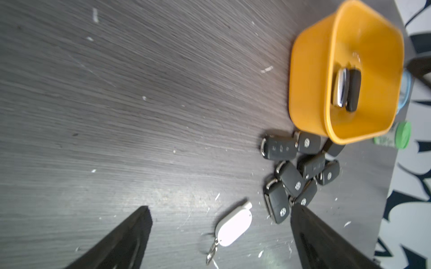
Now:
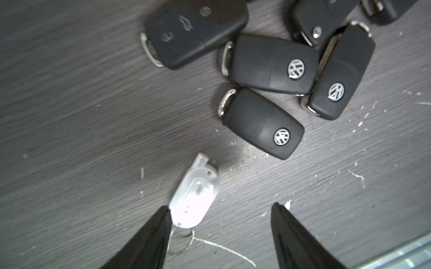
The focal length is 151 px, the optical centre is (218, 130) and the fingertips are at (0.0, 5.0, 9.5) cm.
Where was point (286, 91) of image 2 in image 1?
[291, 193]
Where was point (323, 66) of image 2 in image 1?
[304, 189]
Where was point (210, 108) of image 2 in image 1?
[261, 180]
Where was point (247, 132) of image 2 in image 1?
[273, 202]
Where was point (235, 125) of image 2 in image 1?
[270, 197]
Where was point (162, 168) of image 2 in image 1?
[227, 199]
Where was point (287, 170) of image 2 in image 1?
[270, 230]
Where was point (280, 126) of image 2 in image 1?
[284, 206]
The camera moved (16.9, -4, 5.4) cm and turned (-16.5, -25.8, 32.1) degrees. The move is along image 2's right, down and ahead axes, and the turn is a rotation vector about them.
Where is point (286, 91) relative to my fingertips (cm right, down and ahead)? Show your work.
In image 1: (291, 193)
Lens distortion: small
Without the rotation = (291, 193) rotated by (16.5, 25.8, -32.1) degrees = (422, 74)
Shift in x = 422 - 286 = 136 px
Pixels from centre = 422 - 218 = 204 px
Depth = (focal length · move right - pixels from centre · move ahead) / shift = (151 · 16.9 - 204 · 5.4) / 136 = (2551.9 - 1101.6) / 136 = 1450.3 / 136 = 10.7 cm
Right of the camera ≈ 4.8 cm
Down from the camera ≈ -2.6 cm
From the fingertips = (right, down, depth) - fingertips = (4.8, -2.6, 10.7) - (0.0, 5.0, 9.5) = (4.8, -7.6, 1.2) cm
Between the fingers? no
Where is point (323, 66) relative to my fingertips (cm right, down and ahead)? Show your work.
In image 1: (304, 189)
Lens distortion: small
Without the rotation = (304, 189) rotated by (16.5, 25.8, -32.1) degrees = (448, 56)
Shift in x = 448 - 323 = 125 px
Pixels from centre = 448 - 218 = 230 px
Depth = (focal length · move right - pixels from centre · move ahead) / shift = (151 · 16.9 - 230 · 5.4) / 125 = (2551.9 - 1242) / 125 = 1309.9 / 125 = 10.5 cm
Right of the camera ≈ 7.3 cm
Down from the camera ≈ -4.2 cm
From the fingertips = (right, down, depth) - fingertips = (7.3, -4.2, 10.5) - (0.0, 5.0, 9.5) = (7.3, -9.2, 1.0) cm
Between the fingers? no
